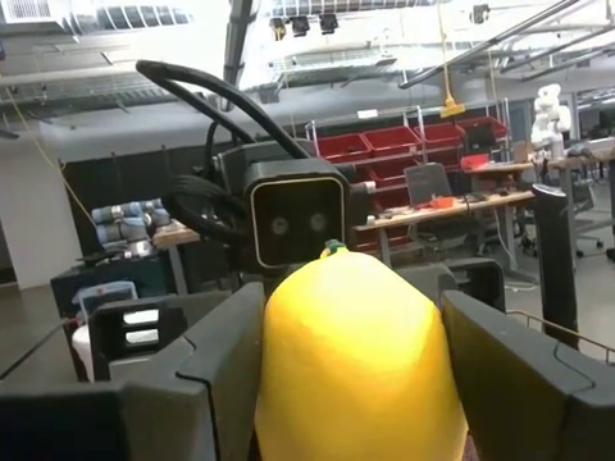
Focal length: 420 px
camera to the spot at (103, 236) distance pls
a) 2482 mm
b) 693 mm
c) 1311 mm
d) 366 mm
a

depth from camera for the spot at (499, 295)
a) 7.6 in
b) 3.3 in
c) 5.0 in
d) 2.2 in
a

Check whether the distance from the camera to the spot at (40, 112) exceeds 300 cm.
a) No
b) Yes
b

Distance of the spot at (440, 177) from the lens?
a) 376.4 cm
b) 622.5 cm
a

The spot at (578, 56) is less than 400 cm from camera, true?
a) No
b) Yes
a

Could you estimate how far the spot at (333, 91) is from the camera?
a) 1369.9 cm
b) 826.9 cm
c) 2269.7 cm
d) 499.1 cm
d

